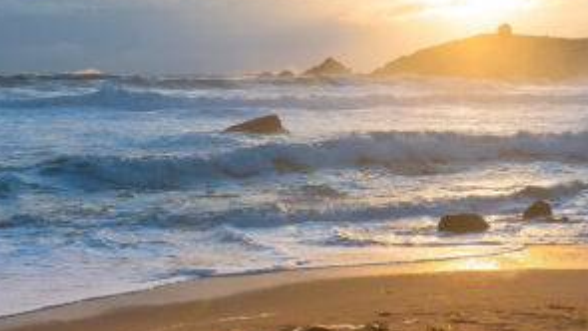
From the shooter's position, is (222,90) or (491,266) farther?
(222,90)

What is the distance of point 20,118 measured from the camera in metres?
30.4

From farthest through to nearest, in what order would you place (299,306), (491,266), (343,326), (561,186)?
(561,186) → (491,266) → (299,306) → (343,326)

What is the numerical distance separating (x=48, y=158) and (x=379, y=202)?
7.72 metres

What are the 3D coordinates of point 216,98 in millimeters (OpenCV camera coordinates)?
(-3237, -2806, 40344)

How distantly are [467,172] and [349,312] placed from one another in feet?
43.5

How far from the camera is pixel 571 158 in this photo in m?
23.0

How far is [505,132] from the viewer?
2532cm

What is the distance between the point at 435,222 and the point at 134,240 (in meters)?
4.14

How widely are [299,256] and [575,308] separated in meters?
4.06

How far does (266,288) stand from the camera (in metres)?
8.71

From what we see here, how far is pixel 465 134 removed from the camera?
954 inches

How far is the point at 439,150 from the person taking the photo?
892 inches

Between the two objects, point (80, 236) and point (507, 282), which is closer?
point (507, 282)

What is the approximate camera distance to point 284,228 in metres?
12.9

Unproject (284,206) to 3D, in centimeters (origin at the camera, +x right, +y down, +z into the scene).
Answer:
(-14, 61, 1448)

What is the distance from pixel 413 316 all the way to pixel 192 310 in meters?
1.89

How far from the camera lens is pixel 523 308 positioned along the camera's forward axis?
7.15 m

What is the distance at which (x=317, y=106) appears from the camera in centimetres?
4015

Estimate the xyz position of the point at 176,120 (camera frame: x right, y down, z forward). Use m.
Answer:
(-3.89, -1.50, 32.16)

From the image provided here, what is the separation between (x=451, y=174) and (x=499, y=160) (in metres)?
3.06

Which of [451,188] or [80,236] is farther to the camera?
[451,188]

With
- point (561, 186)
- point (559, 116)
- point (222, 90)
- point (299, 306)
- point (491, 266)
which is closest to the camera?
point (299, 306)
